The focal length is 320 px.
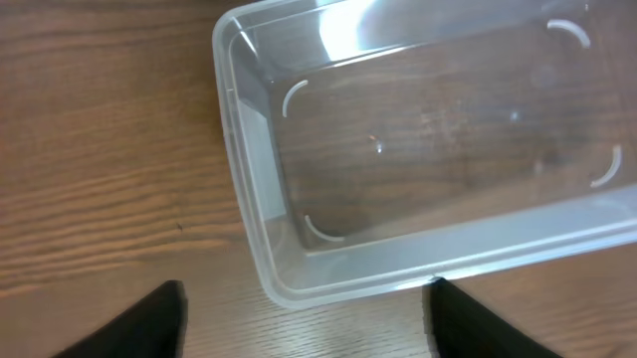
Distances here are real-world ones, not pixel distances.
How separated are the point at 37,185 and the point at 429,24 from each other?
0.381 meters

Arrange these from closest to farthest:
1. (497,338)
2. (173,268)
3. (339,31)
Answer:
(497,338) < (173,268) < (339,31)

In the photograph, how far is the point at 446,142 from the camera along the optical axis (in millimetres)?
304

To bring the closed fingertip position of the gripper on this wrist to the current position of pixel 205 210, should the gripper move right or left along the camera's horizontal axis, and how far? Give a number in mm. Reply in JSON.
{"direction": "left", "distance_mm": 100}

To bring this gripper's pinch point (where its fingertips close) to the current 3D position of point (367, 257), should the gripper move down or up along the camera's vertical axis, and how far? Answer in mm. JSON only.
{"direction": "down", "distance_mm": 36}

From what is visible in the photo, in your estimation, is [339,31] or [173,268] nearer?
[173,268]

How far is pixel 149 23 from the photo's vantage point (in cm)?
28.8

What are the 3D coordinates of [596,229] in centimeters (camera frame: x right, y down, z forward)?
(26.9, 4.9, 31.2)

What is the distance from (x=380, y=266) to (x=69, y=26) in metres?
0.350

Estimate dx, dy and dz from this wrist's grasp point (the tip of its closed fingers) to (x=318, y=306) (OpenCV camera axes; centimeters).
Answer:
(-0.1, 7.9, 19.2)

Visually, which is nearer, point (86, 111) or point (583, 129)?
point (86, 111)

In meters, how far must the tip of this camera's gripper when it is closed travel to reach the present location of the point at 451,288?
0.037

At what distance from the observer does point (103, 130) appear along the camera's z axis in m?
0.280

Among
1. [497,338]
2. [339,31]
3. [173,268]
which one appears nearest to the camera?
[497,338]

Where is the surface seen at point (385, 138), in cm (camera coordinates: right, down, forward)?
(6.0, -3.8, 29.9)

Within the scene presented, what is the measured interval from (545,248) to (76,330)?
16.85 inches

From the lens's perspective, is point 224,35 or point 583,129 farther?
point 583,129

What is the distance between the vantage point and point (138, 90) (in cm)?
28.4

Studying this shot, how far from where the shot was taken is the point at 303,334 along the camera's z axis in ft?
0.932

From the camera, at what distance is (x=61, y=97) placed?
0.279 meters

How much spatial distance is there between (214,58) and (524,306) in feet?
1.205

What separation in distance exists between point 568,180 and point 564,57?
0.123 m

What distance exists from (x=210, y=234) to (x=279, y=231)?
6.0 cm

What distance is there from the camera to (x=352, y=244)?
29.2cm

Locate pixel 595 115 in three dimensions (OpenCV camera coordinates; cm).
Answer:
(27.4, -6.3, 31.8)

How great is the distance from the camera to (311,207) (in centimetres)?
29.1

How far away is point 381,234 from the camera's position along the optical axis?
0.295 meters
